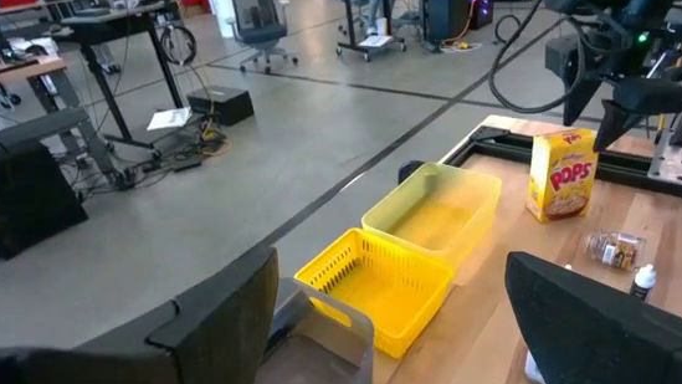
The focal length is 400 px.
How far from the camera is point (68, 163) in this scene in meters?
2.884

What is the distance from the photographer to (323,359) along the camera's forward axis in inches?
16.96

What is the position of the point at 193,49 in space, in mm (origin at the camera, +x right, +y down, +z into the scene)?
(-1131, -1097, 3133)

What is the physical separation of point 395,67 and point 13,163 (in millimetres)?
3123

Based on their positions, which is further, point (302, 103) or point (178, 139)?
point (302, 103)

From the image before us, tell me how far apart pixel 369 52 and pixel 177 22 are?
6.495 ft

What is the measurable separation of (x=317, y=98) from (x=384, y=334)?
333.8 cm

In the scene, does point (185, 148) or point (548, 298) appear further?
point (185, 148)

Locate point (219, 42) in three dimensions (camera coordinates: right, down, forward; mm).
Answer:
(-1661, -2042, 5580)

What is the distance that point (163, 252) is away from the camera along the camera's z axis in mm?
2077

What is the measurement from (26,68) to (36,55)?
0.236 meters

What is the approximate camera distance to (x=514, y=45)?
404.1 cm

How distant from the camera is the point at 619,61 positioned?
437mm

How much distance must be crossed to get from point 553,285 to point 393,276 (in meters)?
0.433

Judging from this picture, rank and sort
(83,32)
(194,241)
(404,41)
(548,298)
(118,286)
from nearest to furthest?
(548,298) → (118,286) → (194,241) → (83,32) → (404,41)

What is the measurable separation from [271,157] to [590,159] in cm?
240.3

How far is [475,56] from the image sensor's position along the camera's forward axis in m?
3.974

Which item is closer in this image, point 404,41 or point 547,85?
point 547,85

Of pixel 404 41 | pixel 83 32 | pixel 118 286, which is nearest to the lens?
pixel 118 286

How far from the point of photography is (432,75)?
12.001 feet

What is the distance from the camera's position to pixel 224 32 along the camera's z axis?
19.368ft

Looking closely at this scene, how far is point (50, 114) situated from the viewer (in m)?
2.307

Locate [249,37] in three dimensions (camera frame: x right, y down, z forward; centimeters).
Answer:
(-90.3, -152.1, 401.4)
